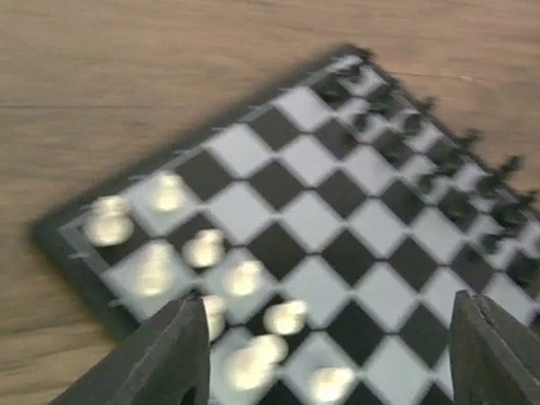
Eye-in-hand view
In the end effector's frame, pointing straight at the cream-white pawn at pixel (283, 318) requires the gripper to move down.
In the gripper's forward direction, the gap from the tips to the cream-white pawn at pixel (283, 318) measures 14.6 cm.
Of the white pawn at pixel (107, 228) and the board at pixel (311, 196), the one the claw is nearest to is the white pawn.
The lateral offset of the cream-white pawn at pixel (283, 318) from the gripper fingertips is 2.4 cm left.
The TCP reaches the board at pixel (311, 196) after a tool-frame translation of 1.1 cm left, 11.1 cm down and 22.5 cm forward.
